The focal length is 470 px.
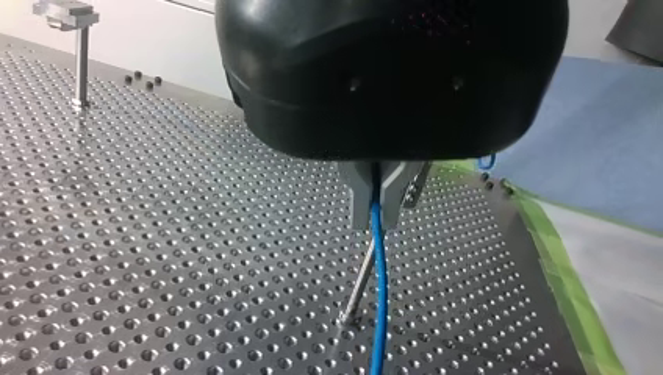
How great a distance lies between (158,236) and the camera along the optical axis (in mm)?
386

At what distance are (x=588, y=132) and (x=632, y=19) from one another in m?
0.414

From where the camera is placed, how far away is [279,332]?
0.331m

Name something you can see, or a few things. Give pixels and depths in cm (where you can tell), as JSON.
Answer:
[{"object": "thin post", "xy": [358, 286], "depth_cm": 34.5}, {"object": "blue cable", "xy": [380, 258]}]

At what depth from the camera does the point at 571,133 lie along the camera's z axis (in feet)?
3.064

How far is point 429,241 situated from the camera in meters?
0.502

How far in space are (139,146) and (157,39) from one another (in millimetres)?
680

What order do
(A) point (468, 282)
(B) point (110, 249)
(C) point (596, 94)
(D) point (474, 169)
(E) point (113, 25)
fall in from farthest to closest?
(E) point (113, 25) → (C) point (596, 94) → (D) point (474, 169) → (A) point (468, 282) → (B) point (110, 249)

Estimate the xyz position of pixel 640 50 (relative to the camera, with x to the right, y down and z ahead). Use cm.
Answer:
(71.2, -35.6, 111.6)

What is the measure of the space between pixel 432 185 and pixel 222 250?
1.113ft

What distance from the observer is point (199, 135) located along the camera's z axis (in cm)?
57.1

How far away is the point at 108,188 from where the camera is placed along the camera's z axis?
42.5 cm

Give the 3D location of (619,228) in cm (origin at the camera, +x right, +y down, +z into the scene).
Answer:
(41.2, 3.9, 69.4)

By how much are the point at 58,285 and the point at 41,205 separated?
0.098 metres

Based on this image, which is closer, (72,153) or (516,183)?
(72,153)

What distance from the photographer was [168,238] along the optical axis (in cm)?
38.7

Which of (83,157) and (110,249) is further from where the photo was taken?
(83,157)

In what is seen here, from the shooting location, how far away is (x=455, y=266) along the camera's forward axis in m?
0.471
